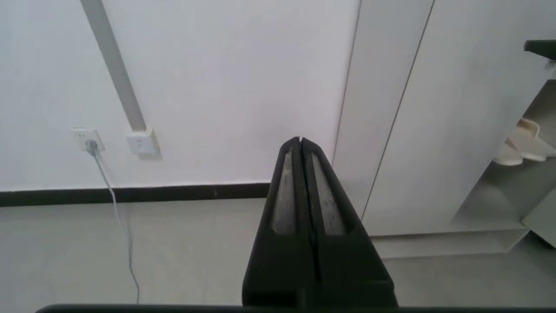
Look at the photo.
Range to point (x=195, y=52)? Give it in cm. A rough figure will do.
Roughly 62 cm from the viewpoint.
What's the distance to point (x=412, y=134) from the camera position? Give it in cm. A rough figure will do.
Approximately 48 cm.
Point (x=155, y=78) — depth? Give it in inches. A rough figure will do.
Depth: 26 in.
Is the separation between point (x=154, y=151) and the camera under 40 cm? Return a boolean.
false
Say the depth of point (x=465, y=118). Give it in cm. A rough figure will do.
Looks like 47 cm.
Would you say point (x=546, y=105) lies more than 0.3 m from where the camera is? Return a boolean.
true
